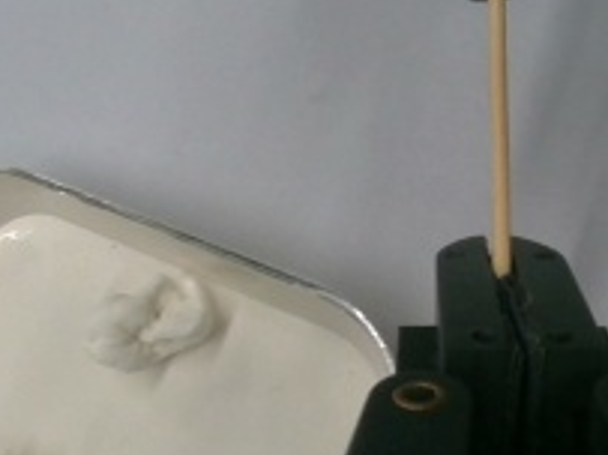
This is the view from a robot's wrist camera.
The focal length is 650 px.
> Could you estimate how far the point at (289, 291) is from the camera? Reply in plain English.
Looks like 15 cm.
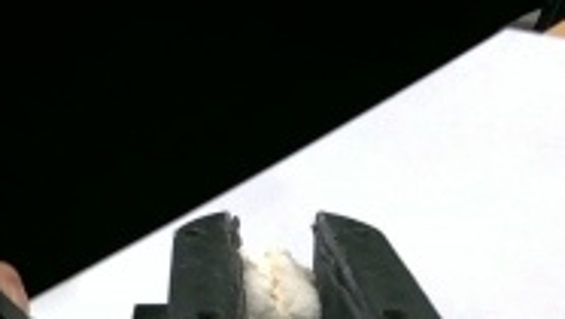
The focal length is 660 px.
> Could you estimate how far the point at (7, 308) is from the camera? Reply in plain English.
Looks like 22 cm.
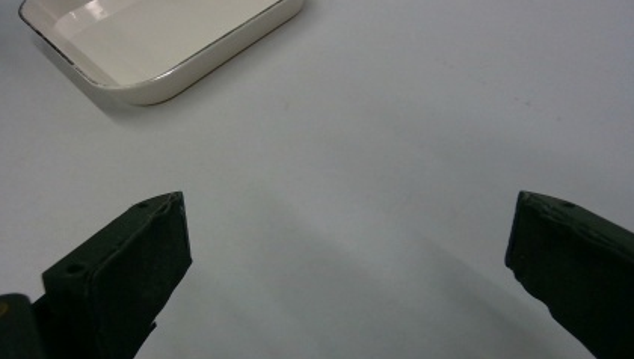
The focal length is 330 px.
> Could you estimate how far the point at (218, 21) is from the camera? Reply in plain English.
Looks like 21 cm.
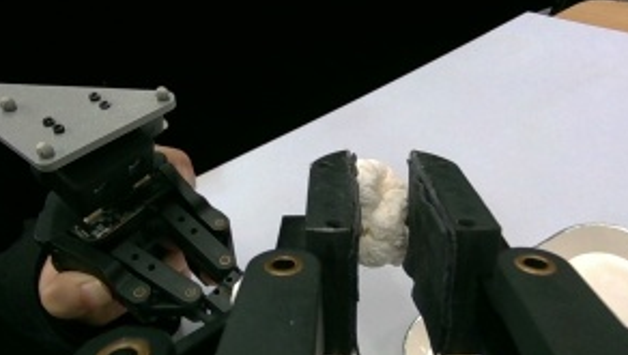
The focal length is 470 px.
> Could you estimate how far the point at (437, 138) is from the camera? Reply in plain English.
Looks like 43 cm.
